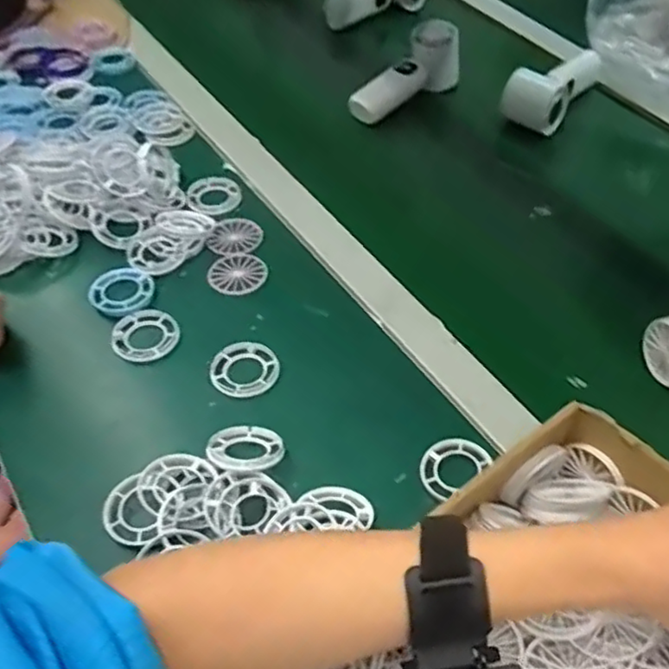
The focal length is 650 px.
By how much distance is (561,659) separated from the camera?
0.320 meters

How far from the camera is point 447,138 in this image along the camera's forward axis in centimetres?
79.9

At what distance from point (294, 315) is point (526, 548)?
0.334 metres

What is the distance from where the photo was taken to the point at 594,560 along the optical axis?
0.263 meters

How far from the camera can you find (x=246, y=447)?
0.472m

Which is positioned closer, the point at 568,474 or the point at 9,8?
the point at 568,474

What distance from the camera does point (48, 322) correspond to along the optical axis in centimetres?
60.3

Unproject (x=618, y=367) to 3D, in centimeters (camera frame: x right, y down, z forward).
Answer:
(41.4, 4.9, 90.8)

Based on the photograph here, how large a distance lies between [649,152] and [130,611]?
37.84 inches

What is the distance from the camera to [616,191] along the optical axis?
99.4 centimetres

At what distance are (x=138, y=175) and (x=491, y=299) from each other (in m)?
0.477

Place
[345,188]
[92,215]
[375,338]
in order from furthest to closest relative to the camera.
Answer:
[345,188]
[92,215]
[375,338]

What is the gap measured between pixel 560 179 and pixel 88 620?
932 mm

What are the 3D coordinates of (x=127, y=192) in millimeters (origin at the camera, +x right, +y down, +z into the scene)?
(-188, -127, 657)

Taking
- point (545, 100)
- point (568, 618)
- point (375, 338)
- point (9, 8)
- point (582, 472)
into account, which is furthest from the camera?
point (9, 8)

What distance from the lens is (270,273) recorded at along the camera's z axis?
608 millimetres

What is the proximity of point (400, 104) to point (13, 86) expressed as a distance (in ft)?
1.466

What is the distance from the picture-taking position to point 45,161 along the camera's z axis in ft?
2.243

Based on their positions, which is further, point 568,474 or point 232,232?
point 232,232

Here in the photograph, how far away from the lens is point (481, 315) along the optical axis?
90.7cm

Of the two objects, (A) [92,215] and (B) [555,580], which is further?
(A) [92,215]

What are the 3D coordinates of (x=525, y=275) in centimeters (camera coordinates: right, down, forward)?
(26.4, -7.8, 88.8)

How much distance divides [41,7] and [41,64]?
6.13 inches
